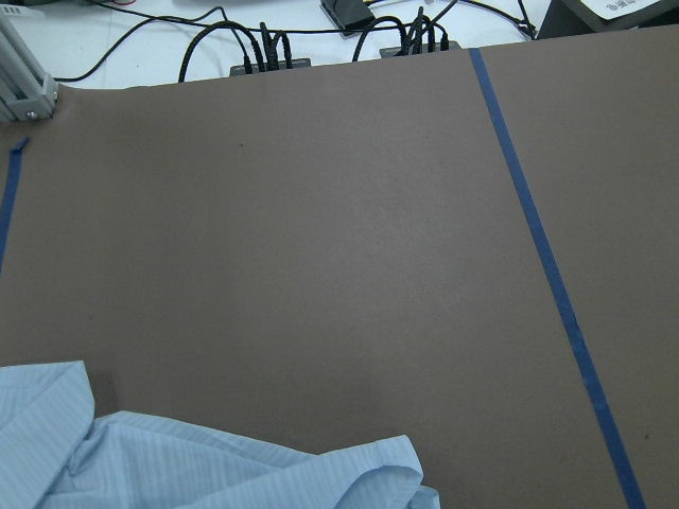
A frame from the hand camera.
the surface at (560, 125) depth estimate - 16.1 in
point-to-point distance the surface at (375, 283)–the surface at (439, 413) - 3.8 in
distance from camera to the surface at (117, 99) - 17.0 in
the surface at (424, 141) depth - 15.9 in
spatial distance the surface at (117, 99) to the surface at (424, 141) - 10.7 in
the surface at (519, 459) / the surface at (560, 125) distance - 10.6 in
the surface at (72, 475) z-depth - 11.5 in
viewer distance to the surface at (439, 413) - 12.1 in
